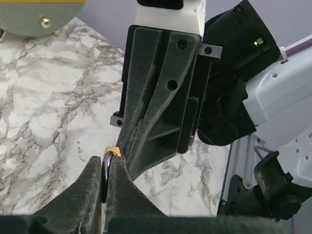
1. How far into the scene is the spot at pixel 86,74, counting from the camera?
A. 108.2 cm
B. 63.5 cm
B. 63.5 cm
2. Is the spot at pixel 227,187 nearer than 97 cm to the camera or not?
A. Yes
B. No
A. Yes
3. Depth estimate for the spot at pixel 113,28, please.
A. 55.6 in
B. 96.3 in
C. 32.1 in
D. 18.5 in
C. 32.1 in
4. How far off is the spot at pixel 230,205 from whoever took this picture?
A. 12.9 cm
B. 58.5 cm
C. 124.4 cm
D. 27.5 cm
B. 58.5 cm
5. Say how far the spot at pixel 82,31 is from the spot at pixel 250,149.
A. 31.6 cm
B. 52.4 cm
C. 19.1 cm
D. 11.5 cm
B. 52.4 cm
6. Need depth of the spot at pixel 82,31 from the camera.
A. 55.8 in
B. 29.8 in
B. 29.8 in
